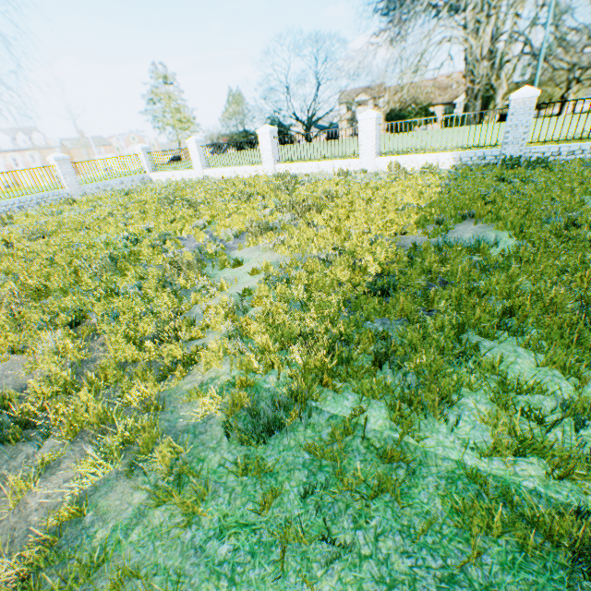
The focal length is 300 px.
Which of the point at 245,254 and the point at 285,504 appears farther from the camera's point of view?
the point at 245,254

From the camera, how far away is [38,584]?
5.43 ft

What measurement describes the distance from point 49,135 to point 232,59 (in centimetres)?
3180

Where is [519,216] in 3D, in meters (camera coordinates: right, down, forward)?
(4.41, -1.55, 5.82)

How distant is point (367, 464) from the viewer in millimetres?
2066

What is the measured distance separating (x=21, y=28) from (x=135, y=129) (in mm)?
16291

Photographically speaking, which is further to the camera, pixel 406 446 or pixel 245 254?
pixel 245 254

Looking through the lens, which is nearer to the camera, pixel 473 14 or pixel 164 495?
pixel 164 495

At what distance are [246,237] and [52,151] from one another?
59.2 meters

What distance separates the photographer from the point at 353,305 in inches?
147

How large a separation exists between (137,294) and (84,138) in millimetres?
60056

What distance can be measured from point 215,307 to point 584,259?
4752 mm

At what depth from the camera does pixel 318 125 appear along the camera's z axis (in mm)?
57344

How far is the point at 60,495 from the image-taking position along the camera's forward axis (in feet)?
6.95

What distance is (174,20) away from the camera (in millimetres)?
45594

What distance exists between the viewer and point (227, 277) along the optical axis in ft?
16.9

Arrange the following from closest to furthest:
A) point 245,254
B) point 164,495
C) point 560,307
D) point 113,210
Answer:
point 164,495, point 560,307, point 245,254, point 113,210

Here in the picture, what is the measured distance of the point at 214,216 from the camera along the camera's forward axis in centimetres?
909

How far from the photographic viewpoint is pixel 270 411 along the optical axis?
229 centimetres

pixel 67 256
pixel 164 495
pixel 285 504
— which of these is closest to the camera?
pixel 285 504

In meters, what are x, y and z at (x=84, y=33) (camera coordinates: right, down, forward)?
(-30.68, -38.07, 42.97)

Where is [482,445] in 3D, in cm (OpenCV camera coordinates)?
(132, 106, 209)

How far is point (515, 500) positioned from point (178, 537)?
2052mm
